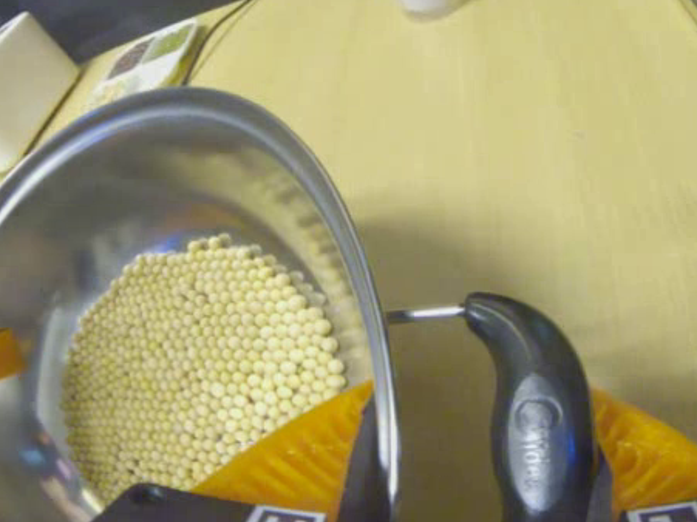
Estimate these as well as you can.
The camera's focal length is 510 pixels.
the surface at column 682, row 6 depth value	29 cm
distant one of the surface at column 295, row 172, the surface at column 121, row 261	The surface at column 121, row 261
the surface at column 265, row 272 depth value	22 cm
